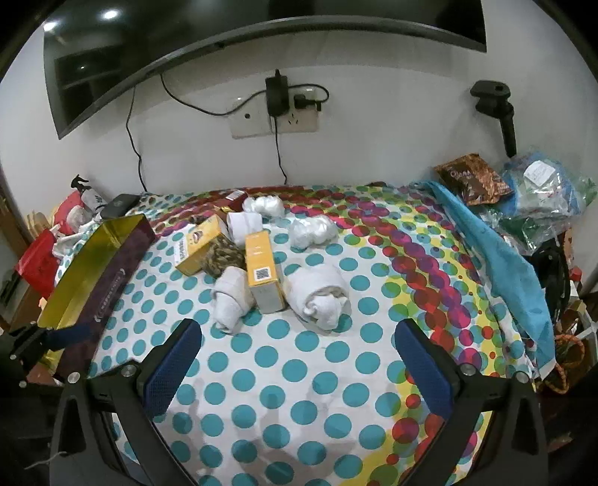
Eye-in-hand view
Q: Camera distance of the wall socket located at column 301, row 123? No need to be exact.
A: 38 cm or so.
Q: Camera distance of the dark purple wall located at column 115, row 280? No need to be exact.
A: 28 cm or so.
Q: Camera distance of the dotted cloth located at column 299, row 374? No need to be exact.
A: 20 cm or so.
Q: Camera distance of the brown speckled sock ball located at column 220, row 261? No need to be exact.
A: 27 cm or so.
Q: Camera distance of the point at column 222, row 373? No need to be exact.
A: 21 cm or so.
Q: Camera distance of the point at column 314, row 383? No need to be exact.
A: 19 cm or so.
